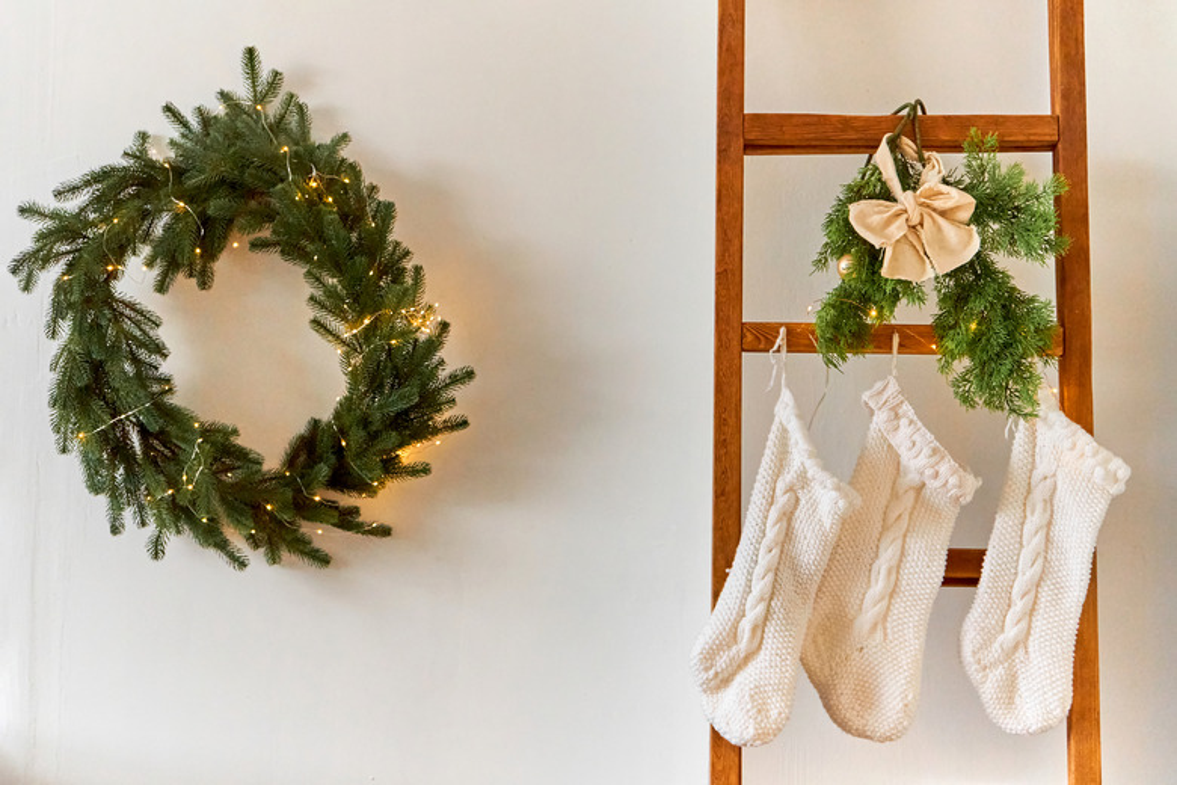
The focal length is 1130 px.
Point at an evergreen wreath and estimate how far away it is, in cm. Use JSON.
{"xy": [190, 237], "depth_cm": 134.2}
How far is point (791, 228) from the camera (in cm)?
140.6
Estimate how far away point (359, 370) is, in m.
1.312
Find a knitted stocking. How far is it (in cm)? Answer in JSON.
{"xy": [886, 572], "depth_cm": 123.1}
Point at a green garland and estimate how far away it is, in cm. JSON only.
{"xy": [964, 295], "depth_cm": 122.3}
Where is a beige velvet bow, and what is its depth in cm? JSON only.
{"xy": [918, 221], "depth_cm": 119.6}
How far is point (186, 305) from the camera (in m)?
1.439
